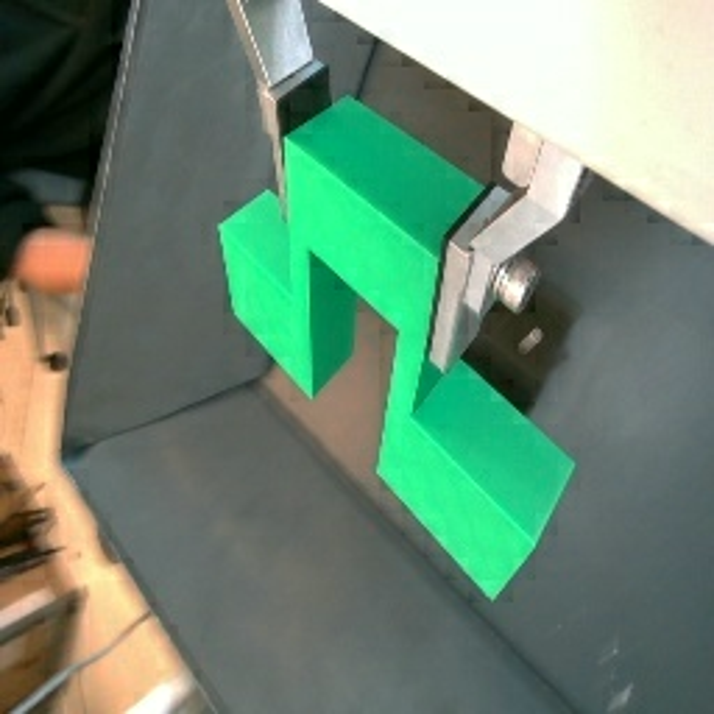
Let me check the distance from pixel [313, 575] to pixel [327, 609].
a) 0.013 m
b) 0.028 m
b
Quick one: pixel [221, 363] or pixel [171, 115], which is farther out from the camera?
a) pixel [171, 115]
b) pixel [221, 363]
b
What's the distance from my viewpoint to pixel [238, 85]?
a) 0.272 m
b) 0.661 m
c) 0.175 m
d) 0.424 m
d
